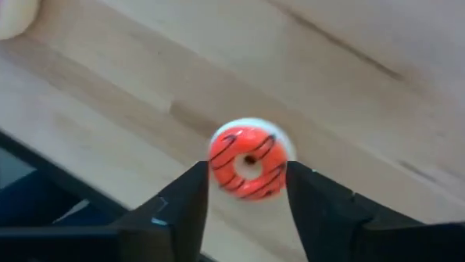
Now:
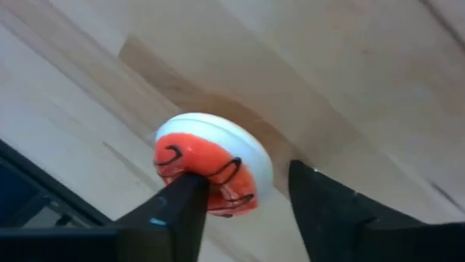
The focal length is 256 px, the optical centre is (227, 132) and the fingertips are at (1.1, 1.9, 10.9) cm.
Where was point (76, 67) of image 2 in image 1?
[141, 125]
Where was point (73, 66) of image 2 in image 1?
[138, 125]
